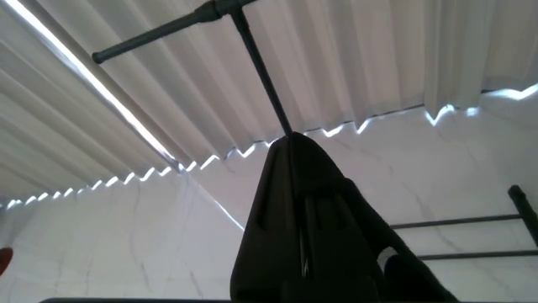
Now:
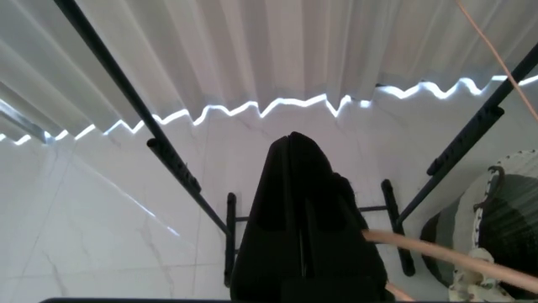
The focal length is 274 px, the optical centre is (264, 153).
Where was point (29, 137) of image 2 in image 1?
[169, 169]
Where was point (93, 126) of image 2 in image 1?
[214, 156]
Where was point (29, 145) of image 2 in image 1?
[169, 175]
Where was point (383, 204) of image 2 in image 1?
[515, 212]
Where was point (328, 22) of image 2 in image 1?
[420, 35]
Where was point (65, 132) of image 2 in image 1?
[194, 163]
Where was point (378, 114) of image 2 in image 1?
[490, 119]
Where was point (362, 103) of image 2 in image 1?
[469, 111]
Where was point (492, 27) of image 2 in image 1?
out of view
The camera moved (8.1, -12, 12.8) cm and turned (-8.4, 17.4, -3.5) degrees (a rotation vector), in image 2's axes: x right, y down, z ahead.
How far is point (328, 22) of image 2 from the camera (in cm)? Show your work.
Match in image 1: (420, 35)
Lens distortion: small
With the camera's turn undone = (420, 35) rotated by (8.4, -17.4, 3.5) degrees = (338, 9)
Shift in y = 9 - 22 = -13 px
Pixels from centre = 9 - 153 = -144 px
Depth = (focal length · move down - pixels from centre · move ahead) / shift = (274 · (-12) - (-144) · 12.8) / (-13) = (-3288 - (-1843.2)) / (-13) = -1444.8 / (-13) = 111.1 cm
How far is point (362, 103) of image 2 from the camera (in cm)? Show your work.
Match in image 1: (469, 111)
Lens distortion: small
With the camera's turn undone = (469, 111) rotated by (8.4, -17.4, 3.5) degrees = (367, 87)
Shift in y = 87 - 103 = -16 px
Pixels from centre = 87 - 153 = -66 px
Depth = (focal length · move down - pixels from centre · move ahead) / shift = (274 · (-12) - (-66) · 12.8) / (-16) = (-3288 - (-844.8)) / (-16) = -2443.2 / (-16) = 152.7 cm
